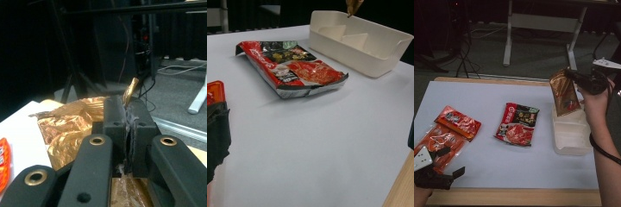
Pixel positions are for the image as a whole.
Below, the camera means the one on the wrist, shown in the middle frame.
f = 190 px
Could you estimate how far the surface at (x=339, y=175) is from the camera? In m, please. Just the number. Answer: 0.206
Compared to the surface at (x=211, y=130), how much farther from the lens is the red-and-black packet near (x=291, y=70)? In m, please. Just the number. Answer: 0.238
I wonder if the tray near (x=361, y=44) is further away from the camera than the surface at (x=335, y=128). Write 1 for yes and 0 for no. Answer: 1
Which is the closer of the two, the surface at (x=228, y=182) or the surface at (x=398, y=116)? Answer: surface at (x=228, y=182)
